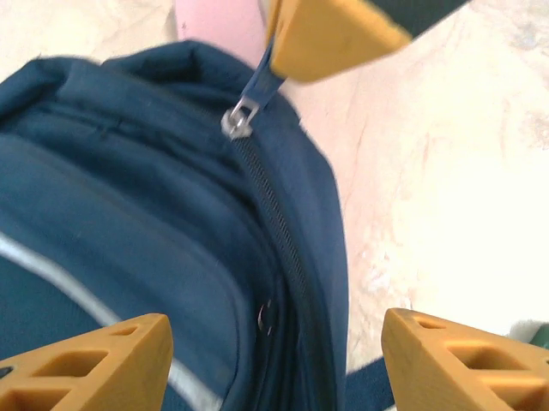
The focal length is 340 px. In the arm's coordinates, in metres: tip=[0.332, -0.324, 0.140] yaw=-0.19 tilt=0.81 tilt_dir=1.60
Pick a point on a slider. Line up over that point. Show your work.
Slider: at (238, 118)
Where the gripper would land: (294, 322)
Offset right in the picture: about -0.016 m
Offset up in the picture: about 0.072 m
Picture right, in the arm's axes = (cos(yaw), sin(yaw)) = (cos(-0.19), sin(-0.19)) = (0.982, -0.189)
Picture up, in the arm's axes = (-sin(yaw), cos(yaw)) = (0.189, 0.982)
Move = offset right * picture right + offset up * picture up = -0.016 * (0.982, -0.189) + 0.072 * (0.189, 0.982) = (-0.002, 0.074) m
Target = tip + move = (0.332, -0.324) + (-0.002, 0.074) = (0.330, -0.250) m
Length of the move = sqrt((-0.002)^2 + 0.074^2) = 0.074 m
Already lined up (within 0.02 m)? 0.074 >= 0.02, so no
